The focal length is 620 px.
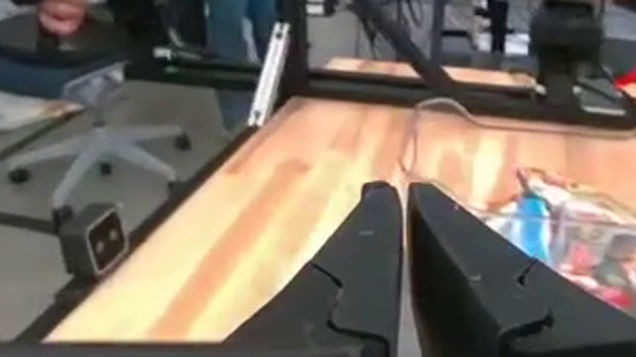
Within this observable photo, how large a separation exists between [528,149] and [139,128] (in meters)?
2.21

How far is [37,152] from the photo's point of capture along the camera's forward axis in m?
2.46

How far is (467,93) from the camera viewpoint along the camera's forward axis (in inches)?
32.28

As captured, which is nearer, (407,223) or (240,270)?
(407,223)

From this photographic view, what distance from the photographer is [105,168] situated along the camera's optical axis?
245.1 cm

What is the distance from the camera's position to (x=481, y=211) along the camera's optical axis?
605mm

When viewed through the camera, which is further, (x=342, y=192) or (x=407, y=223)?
(x=342, y=192)

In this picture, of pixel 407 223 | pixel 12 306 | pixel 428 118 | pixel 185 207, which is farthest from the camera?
pixel 12 306

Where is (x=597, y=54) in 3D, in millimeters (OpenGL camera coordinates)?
(348, 154, -737)

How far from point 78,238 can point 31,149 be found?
2374 millimetres

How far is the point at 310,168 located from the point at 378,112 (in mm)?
178

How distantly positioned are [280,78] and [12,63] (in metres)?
1.44

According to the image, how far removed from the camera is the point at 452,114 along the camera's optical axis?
820 mm

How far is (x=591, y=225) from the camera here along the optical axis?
0.54 meters

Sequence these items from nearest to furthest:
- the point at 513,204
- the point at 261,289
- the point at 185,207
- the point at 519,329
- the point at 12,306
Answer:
the point at 519,329 < the point at 261,289 < the point at 513,204 < the point at 185,207 < the point at 12,306

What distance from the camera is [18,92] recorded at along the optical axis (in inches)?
78.00

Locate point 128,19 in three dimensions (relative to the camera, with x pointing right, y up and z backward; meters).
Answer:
(-0.280, 0.236, -0.913)

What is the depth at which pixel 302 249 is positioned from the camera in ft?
1.85

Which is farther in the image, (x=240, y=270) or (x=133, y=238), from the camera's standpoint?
(x=133, y=238)

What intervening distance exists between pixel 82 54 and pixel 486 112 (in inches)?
59.68

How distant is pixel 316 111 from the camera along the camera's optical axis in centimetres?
84.4

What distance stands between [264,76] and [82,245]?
38.5 cm

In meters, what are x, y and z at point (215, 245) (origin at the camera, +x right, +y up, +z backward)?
(-0.090, -0.058, -0.570)
